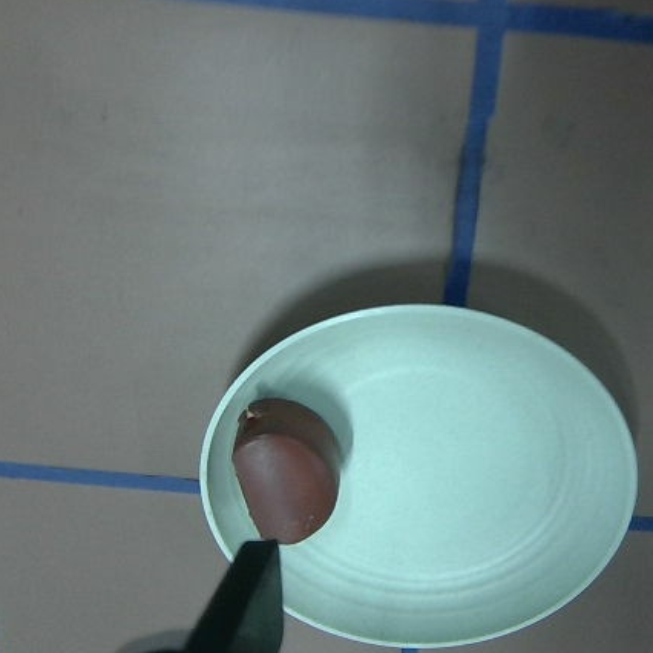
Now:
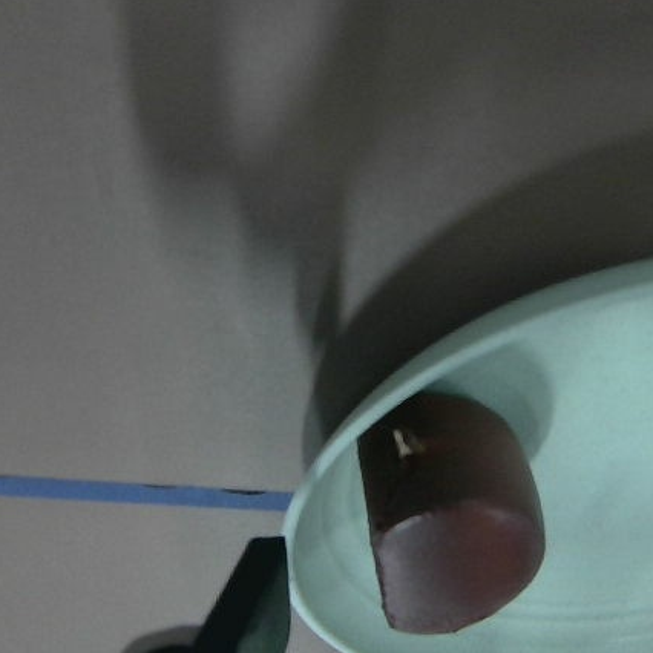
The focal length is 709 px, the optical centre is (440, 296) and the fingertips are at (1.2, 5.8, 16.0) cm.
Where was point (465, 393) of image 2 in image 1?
[297, 400]
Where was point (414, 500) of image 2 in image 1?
[254, 433]
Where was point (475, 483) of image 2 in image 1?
[291, 430]
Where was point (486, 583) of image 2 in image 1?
[300, 496]
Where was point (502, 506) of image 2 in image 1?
[306, 446]
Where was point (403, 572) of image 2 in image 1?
[250, 478]
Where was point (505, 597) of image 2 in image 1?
[314, 514]
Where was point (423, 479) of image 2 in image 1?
[260, 424]
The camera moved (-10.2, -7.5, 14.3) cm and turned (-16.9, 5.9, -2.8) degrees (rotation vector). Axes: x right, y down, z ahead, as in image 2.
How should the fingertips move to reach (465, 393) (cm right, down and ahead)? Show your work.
Match in image 1: (297, 400)
Lens distortion: small
With the camera's turn undone = (297, 400) rotated by (16.9, -5.9, 2.8) degrees = (218, 180)
Parallax in x = 218 − 465 = -247 px
Pixels from centre = 218 − 440 = -222 px
Depth = (focal length × move right − pixels from centre × move ahead) ÷ parallax = (709 × (-10.2) − (-222) × 14.3) ÷ (-247) = (-7231.8 − (-3174.6)) ÷ (-247) = -4057.2 ÷ (-247) = 16.4 cm
Right of the camera = (x − centre x) × depth ÷ focal length = (465 − 440) × 16.4 ÷ 709 = 0.6 cm
Down from the camera = (y − centre y) × depth ÷ focal length = (393 − 296) × 16.4 ÷ 709 = 2.2 cm
Offset = (right, down, depth) − fingertips = (0.6, 2.2, 16.4) − (1.2, 5.8, 16.0) = (-0.6, -3.6, 0.4) cm
Between the fingers? no
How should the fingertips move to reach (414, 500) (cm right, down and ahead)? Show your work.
Match in image 1: (254, 433)
Lens distortion: small
With the camera's turn undone = (254, 433) rotated by (16.9, -5.9, 2.8) degrees = (174, 212)
Parallax in y = 212 − 500 = -288 px
Pixels from centre = 212 − 296 = -84 px
Depth = (focal length × move down − pixels from centre × move ahead) ÷ parallax = (709 × (-7.5) − (-84) × 14.3) ÷ (-288) = (-5317.5 − (-1201.2)) ÷ (-288) = -4116.3 ÷ (-288) = 14.3 cm
Right of the camera = (x − centre x) × depth ÷ focal length = (414 − 440) × 14.3 ÷ 709 = -0.5 cm
Down from the camera = (y − centre y) × depth ÷ focal length = (500 − 296) × 14.3 ÷ 709 = 4.1 cm
Offset = (right, down, depth) − fingertips = (-0.5, 4.1, 14.3) − (1.2, 5.8, 16.0) = (-1.7, -1.7, -1.7) cm
Between the fingers? no
